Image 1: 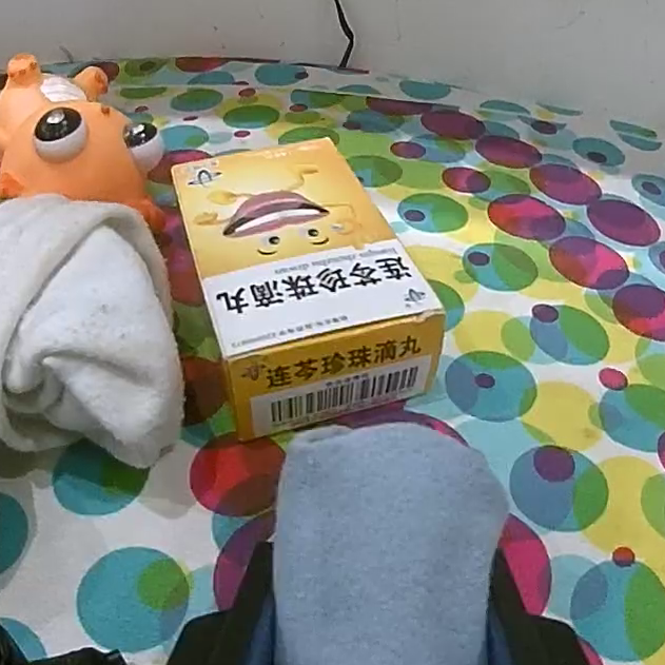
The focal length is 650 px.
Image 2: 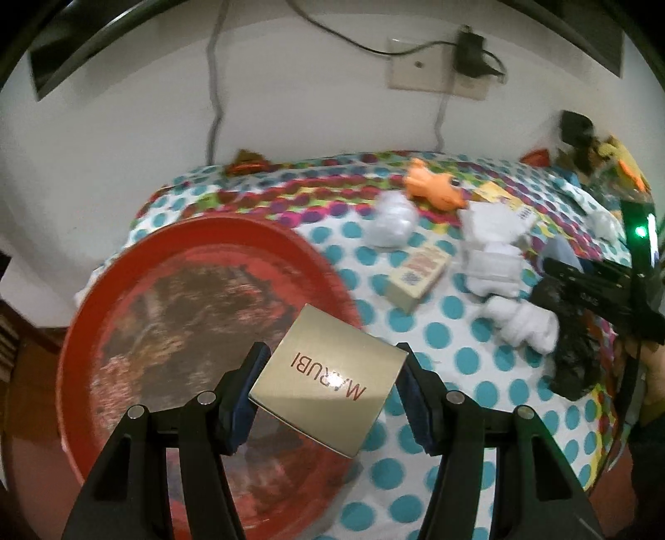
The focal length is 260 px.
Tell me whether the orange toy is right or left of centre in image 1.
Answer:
left
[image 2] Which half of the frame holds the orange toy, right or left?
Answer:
right
